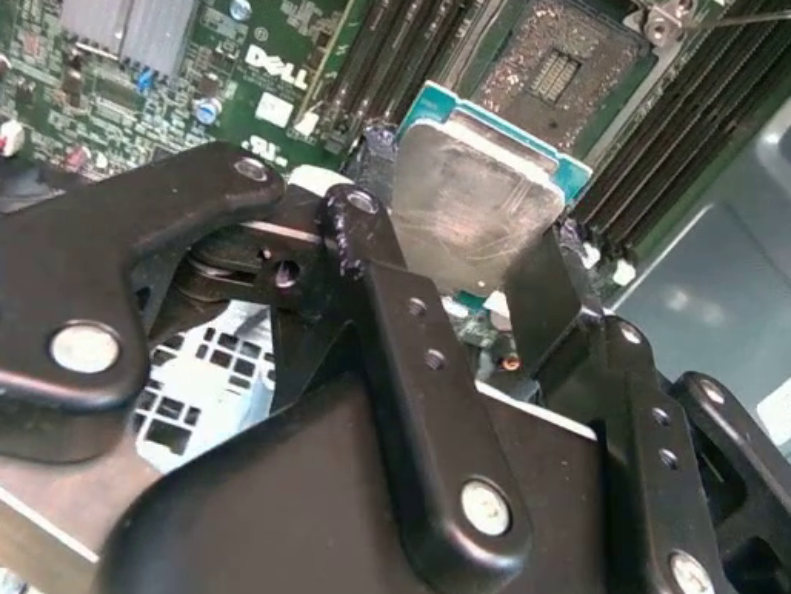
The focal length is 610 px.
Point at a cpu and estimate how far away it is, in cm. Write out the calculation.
Location: (471, 194)
Opposite edges: (396, 161), (536, 239)
Apparent size = √((536 − 396)² + (239 − 161)²) = 160 px
Actual size ≈ 3.9 cm
Depth = focal length × actual size / apparent size = 610 × 3.9 / 160 = 14.9 cm
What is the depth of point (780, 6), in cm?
23.0
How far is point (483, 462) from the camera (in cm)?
6.6
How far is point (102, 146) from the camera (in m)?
0.268
